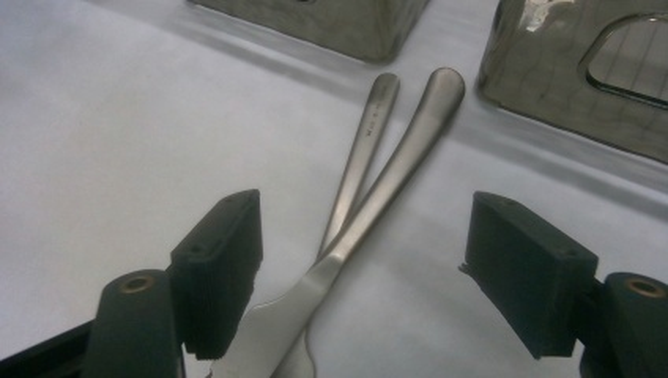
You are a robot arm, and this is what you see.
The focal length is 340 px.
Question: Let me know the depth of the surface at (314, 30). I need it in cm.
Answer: 17.7

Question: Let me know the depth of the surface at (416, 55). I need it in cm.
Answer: 17.6

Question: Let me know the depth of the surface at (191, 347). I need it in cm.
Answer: 7.0

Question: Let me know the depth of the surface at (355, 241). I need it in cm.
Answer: 13.8

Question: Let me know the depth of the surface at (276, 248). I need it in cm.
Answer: 15.2

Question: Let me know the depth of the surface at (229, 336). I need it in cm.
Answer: 7.5

